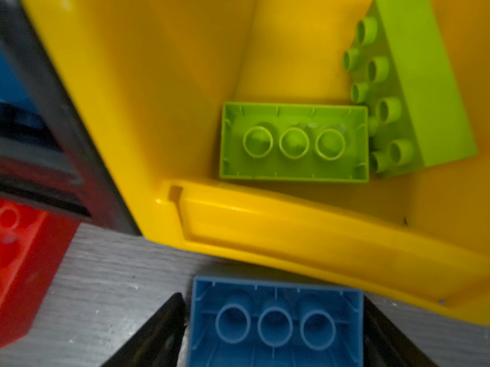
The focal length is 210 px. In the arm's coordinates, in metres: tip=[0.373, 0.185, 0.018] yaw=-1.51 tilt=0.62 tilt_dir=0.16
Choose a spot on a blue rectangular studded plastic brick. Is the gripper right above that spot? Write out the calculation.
Blue rectangular studded plastic brick: pixel (259, 323)
Where the gripper would land: (267, 301)
Gap right in the picture ≈ -0.002 m
Gap up in the picture ≈ -0.001 m
Picture right, in the arm's axes = (cos(yaw), sin(yaw)) = (cos(-1.51), sin(-1.51)) = (0.061, -0.998)
Picture up, in the arm's axes = (-sin(yaw), cos(yaw)) = (0.998, 0.061)
Move = gap right * picture right + gap up * picture up = -0.002 * (0.061, -0.998) + (-0.001) * (0.998, 0.061) = (-0.001, 0.002) m
Target = tip + move = (0.373, 0.185) + (-0.001, 0.002) = (0.372, 0.187) m
Length of the move = sqrt((-0.001)^2 + 0.002^2) = 0.002 m
Lined up (within 0.02 m)? 0.002 < 0.02, so yes
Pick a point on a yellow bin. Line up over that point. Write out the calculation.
Yellow bin: pixel (428, 246)
Where the gripper would land: (267, 301)
Gap right in the picture ≈ 0.050 m
Gap up in the picture ≈ 0.027 m
Picture right, in the arm's axes = (cos(yaw), sin(yaw)) = (cos(-1.51), sin(-1.51)) = (0.061, -0.998)
Picture up, in the arm's axes = (-sin(yaw), cos(yaw)) = (0.998, 0.061)
Move = gap right * picture right + gap up * picture up = 0.050 * (0.061, -0.998) + 0.027 * (0.998, 0.061) = (0.030, -0.048) m
Target = tip + move = (0.373, 0.185) + (0.030, -0.048) = (0.403, 0.137) m
Length of the move = sqrt(0.030^2 + (-0.048)^2) = 0.057 m
Already lined up (within 0.02 m)? 0.057 >= 0.02, so no
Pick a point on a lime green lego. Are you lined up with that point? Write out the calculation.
Lime green lego: pixel (281, 142)
Where the gripper would land: (267, 301)
Gap right in the picture ≈ 0.008 m
Gap up in the picture ≈ 0.067 m
Picture right, in the arm's axes = (cos(yaw), sin(yaw)) = (cos(-1.51), sin(-1.51)) = (0.061, -0.998)
Picture up, in the arm's axes = (-sin(yaw), cos(yaw)) = (0.998, 0.061)
Move = gap right * picture right + gap up * picture up = 0.008 * (0.061, -0.998) + 0.067 * (0.998, 0.061) = (0.067, -0.004) m
Target = tip + move = (0.373, 0.185) + (0.067, -0.004) = (0.440, 0.181) m
Length of the move = sqrt(0.067^2 + (-0.004)^2) = 0.067 m
Lined up (within 0.02 m)? 0.067 >= 0.02, so no
